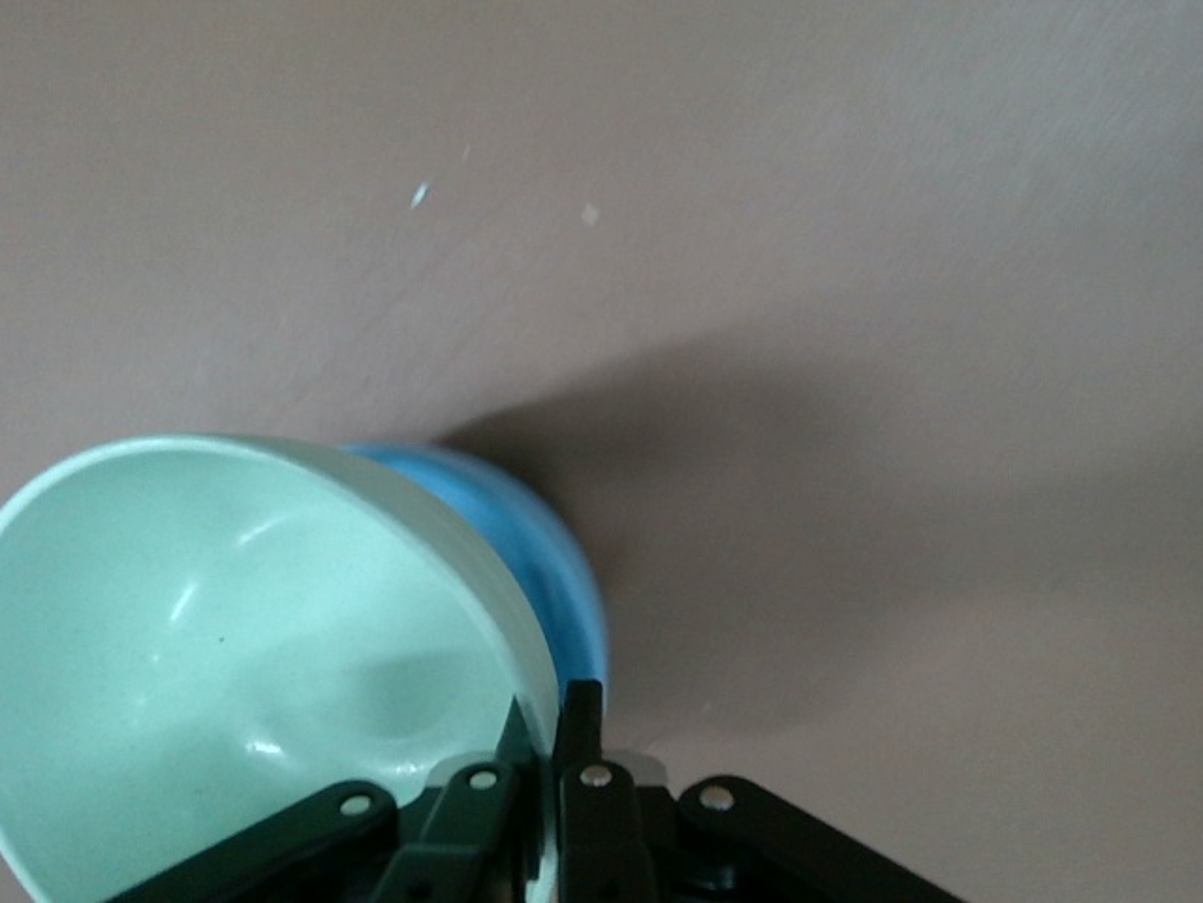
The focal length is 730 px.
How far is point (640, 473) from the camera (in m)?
0.234
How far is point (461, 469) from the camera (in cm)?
22.7
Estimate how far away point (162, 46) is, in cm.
23.5
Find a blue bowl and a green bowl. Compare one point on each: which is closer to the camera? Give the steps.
Blue bowl: at (527, 546), depth ≈ 21.6 cm
Green bowl: at (245, 638), depth ≈ 19.2 cm
Depths: 19.2 < 21.6
Answer: green bowl
